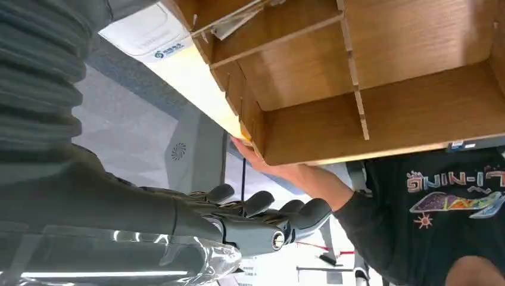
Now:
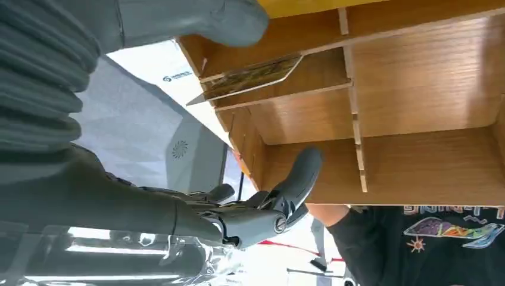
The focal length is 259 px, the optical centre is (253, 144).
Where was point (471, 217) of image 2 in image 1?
[475, 188]
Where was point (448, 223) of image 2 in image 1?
[452, 196]
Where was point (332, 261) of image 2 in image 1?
[341, 254]
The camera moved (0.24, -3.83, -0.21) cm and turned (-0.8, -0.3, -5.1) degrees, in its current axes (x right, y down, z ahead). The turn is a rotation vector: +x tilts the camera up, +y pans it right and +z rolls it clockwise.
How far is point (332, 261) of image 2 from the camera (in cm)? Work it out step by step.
Match in image 1: (341, 254)
Lens distortion: small
With the camera's turn undone = (341, 254) rotated by (0.8, 0.3, 5.1) degrees = (332, 257)
Shift in y = 257 - 261 = -4 px, too small to triangulate
Estimated depth ~ 350.4 cm
